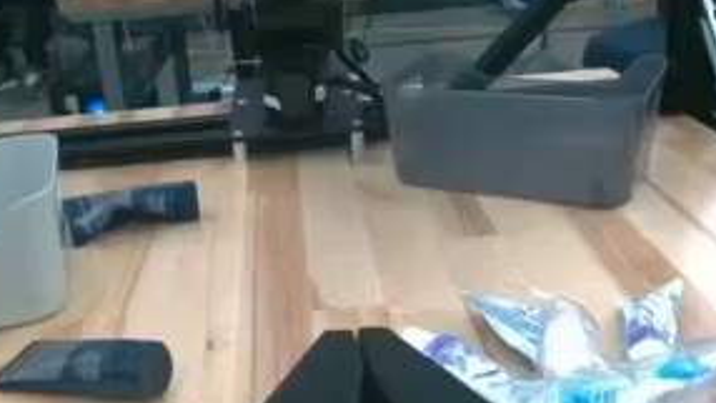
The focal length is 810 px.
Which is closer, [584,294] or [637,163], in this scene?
[584,294]

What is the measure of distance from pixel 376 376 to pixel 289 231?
49.3 cm

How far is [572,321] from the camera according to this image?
1.262 ft

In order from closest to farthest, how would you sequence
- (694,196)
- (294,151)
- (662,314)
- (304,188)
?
(662,314) → (694,196) → (304,188) → (294,151)

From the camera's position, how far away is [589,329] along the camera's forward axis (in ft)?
1.29

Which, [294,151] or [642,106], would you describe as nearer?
[642,106]

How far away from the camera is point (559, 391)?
0.36 metres

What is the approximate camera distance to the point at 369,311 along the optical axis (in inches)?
18.65

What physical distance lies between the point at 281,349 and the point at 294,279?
3.16 inches

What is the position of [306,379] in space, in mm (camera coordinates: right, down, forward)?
(-6, 19, 88)

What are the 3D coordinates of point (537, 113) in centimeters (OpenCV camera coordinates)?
(12.3, -6.1, 57.8)

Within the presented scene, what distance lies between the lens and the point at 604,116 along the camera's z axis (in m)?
0.56

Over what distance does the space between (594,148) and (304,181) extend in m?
0.23

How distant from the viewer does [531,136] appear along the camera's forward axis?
0.59m

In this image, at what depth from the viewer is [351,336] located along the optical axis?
10.1cm

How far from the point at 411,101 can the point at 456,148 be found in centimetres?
4.9

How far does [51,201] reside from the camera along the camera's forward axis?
46.6 centimetres

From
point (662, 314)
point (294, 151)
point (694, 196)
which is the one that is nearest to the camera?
point (662, 314)

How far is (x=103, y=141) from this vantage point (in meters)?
0.76

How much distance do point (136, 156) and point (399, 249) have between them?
1.023ft

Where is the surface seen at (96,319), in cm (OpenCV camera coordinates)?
(-15.9, 7.1, 47.7)

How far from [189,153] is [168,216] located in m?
0.15
